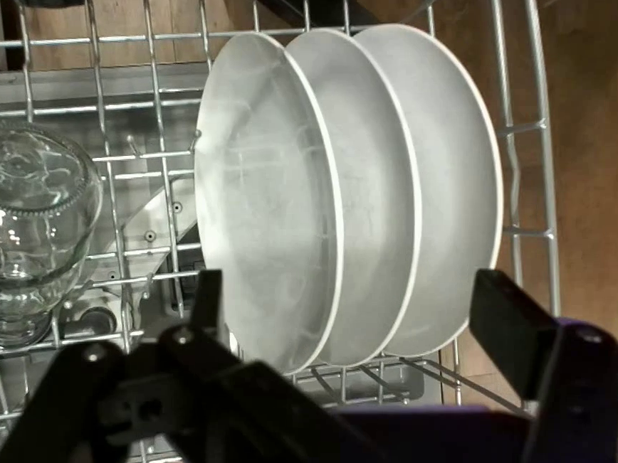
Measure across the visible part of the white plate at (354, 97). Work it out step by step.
Actual span ≈ 16.3 cm
Edge pixels: (344, 34), (377, 353)
Span in the image = √((377 − 344)² + (353 − 34)²) = 321 px
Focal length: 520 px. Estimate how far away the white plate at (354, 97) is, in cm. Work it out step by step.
Distance = focal length × actual span / span in the image = 520 × 16.3 / 321 = 26.4 cm
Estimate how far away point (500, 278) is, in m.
0.149
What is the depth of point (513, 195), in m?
0.311
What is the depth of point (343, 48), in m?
0.265
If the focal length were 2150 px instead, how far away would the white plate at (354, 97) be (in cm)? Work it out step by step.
Distance = focal length × actual span / span in the image = 2150 × 16.3 / 321 = 109.2 cm
